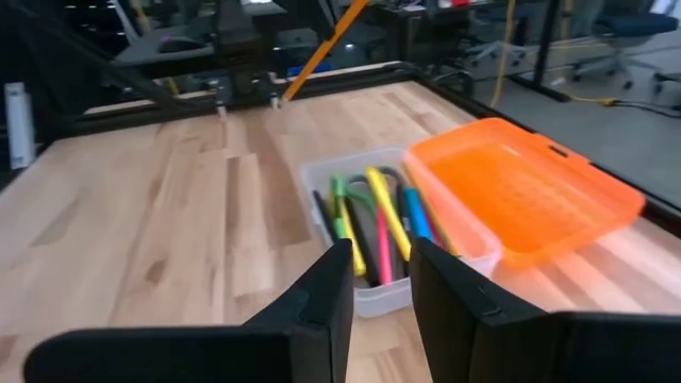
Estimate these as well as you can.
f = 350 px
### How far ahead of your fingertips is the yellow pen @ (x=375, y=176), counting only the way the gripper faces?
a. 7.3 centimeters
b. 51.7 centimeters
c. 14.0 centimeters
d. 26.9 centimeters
d

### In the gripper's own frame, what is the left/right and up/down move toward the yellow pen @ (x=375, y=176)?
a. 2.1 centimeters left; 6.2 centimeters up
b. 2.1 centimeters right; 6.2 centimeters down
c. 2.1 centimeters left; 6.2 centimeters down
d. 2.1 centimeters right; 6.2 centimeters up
b

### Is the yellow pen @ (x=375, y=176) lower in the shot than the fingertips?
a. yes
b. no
b

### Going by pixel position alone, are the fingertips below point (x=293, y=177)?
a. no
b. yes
b

